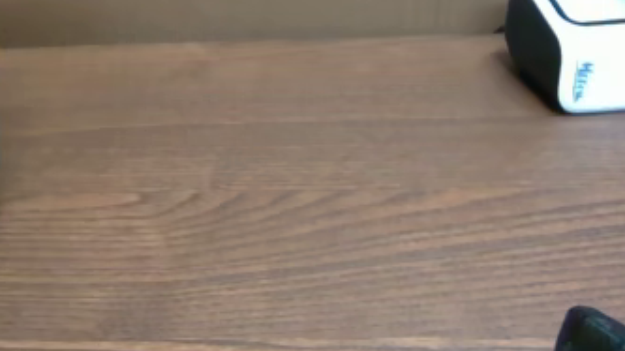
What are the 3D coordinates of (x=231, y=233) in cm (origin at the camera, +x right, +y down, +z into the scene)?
(-5.0, 3.5, 37.1)

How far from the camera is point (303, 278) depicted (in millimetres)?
343

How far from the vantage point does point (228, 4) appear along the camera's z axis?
600mm

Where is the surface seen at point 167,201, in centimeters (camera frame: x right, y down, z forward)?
(-9.5, 1.7, 39.5)

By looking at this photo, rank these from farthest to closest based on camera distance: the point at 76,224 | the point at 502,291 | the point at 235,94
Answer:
the point at 235,94 > the point at 76,224 > the point at 502,291

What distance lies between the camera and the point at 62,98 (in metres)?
0.505

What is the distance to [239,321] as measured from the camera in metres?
0.316

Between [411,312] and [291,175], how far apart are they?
0.134m

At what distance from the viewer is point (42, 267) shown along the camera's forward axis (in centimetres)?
33.9

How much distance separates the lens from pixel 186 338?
1.002 feet

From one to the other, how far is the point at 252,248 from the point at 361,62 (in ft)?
0.869

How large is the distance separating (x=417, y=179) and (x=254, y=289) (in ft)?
0.480

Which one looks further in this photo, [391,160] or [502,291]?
[391,160]

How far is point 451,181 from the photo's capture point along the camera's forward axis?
42.2cm

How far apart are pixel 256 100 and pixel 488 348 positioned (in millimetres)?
275

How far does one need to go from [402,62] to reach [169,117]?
221 millimetres

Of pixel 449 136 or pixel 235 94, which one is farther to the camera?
pixel 235 94

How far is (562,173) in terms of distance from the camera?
16.98 inches

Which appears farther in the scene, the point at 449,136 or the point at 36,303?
the point at 449,136

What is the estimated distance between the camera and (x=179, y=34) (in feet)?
2.018

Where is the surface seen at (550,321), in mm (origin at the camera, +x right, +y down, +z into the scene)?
(116, 71, 328)

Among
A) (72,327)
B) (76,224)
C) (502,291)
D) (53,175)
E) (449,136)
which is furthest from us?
(449,136)

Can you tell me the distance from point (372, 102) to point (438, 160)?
0.299ft
